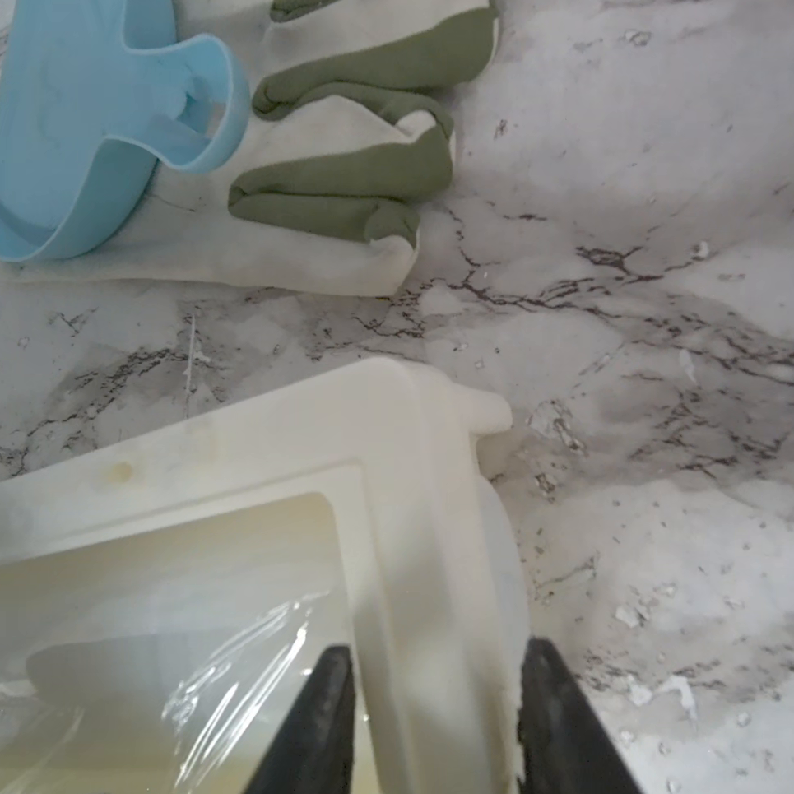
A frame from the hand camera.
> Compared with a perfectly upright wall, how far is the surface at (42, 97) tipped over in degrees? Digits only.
83
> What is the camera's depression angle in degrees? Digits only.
63
